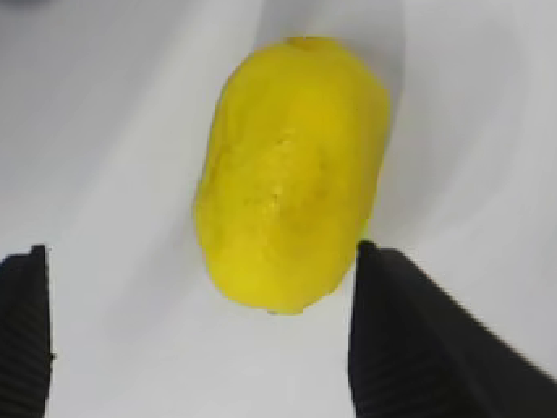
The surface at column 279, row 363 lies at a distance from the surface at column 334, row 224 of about 7 cm.
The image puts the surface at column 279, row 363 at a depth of 24 cm.
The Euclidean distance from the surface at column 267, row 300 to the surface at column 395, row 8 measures 9 cm.
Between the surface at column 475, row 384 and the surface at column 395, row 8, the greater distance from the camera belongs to the surface at column 395, row 8.
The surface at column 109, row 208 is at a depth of 24 cm.
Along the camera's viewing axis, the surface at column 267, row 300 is 19 cm out.
